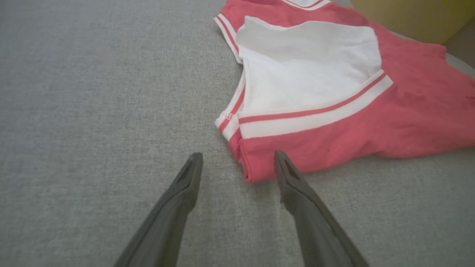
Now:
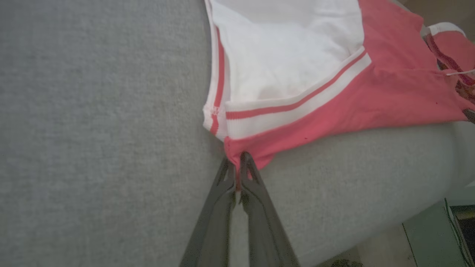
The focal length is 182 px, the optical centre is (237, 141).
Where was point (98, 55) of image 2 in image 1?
[163, 183]
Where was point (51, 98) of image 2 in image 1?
[120, 236]
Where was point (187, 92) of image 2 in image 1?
[248, 212]
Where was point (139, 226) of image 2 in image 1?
out of view
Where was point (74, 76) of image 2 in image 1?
[142, 209]
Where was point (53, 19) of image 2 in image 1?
[125, 149]
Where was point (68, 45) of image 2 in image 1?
[137, 175]
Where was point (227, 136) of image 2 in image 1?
moved
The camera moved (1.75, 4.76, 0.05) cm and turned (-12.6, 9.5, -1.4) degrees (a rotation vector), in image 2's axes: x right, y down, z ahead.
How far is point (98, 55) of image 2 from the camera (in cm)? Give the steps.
In image 1: (163, 183)
Lens distortion: too large to triangulate
Depth by eye ≈ 9.6 cm
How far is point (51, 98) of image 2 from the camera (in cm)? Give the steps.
In image 1: (120, 236)
Lens distortion: too large to triangulate
Depth by eye ≈ 8.4 cm
